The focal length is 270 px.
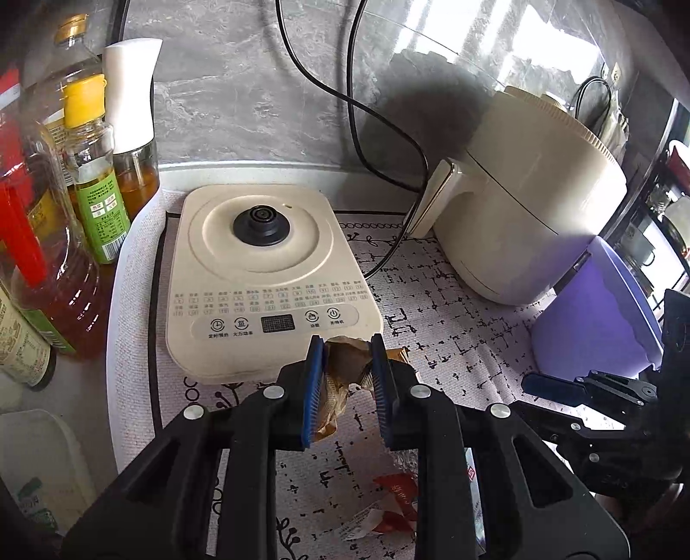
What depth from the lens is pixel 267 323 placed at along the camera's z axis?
186mm

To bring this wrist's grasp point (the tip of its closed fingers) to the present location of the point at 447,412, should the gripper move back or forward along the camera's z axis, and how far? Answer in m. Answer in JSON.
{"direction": "back", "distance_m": 0.064}

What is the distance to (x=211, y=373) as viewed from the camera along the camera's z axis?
14.9cm

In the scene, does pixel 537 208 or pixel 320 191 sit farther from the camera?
pixel 320 191

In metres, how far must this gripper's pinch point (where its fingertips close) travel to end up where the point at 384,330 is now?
0.122

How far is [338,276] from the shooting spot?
0.235 meters

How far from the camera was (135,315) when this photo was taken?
0.542ft

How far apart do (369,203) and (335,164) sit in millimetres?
76

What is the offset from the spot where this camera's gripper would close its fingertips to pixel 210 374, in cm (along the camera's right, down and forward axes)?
(-8.6, 2.9, 1.8)

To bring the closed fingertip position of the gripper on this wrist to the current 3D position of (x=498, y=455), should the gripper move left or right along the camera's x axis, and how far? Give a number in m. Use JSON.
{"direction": "right", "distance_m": 0.041}

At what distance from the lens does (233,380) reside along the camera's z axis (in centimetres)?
15.8

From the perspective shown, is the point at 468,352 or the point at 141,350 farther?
the point at 468,352

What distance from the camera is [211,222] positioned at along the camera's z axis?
0.770 ft

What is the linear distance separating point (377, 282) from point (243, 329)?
156 millimetres

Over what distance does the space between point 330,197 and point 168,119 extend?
0.232m

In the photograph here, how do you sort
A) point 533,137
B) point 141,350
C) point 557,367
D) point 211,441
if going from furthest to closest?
point 557,367, point 533,137, point 141,350, point 211,441

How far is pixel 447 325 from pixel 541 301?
9.89 inches

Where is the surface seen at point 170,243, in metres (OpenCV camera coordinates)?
(-0.181, -0.035, 0.233)

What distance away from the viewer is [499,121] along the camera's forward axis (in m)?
0.238

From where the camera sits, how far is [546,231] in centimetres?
22.2

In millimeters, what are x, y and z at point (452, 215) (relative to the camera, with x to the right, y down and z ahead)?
(143, -82, 325)

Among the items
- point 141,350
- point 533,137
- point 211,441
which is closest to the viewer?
point 211,441

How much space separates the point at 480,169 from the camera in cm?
27.1

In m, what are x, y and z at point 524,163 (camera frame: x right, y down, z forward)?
(0.190, -0.119, 0.214)

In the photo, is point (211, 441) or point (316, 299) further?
point (316, 299)

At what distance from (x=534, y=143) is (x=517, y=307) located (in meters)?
0.238

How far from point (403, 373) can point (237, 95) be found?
0.958 feet
